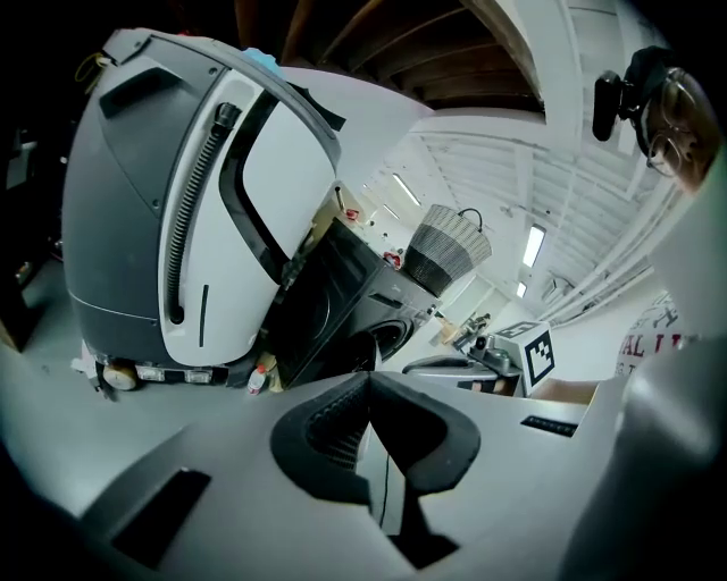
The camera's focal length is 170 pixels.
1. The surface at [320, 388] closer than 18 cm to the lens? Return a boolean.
true
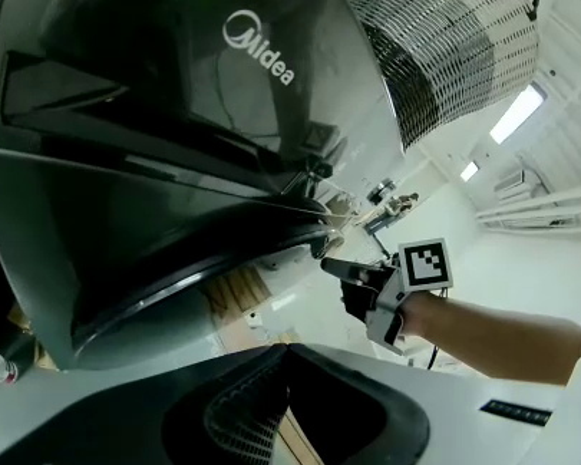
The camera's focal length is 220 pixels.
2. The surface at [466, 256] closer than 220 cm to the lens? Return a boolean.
false
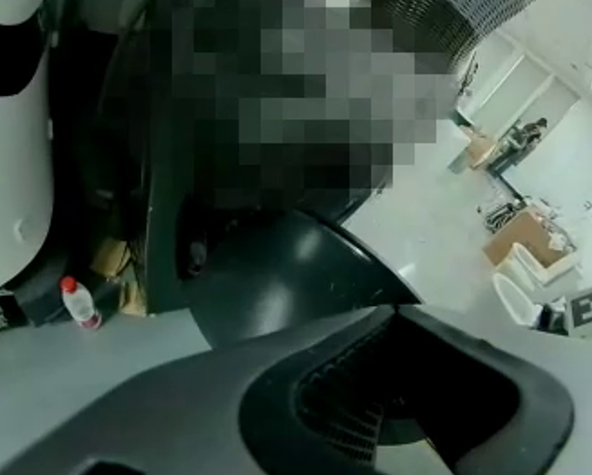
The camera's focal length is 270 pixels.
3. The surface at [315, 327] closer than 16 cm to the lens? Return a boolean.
true
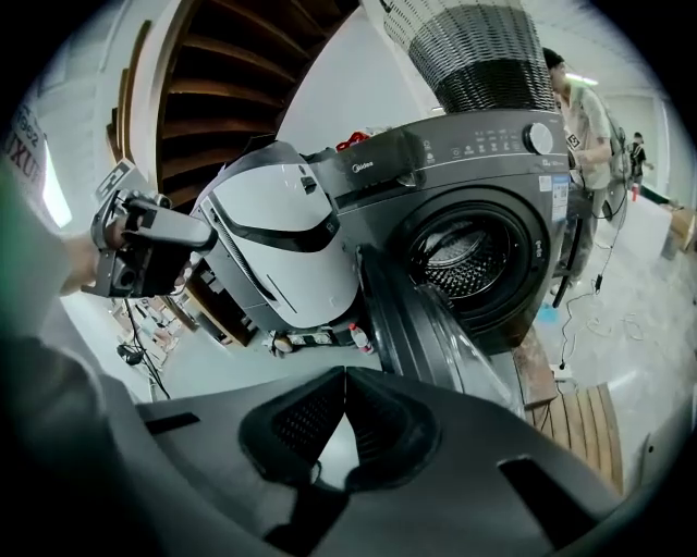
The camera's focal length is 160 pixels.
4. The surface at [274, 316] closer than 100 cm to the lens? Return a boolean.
true
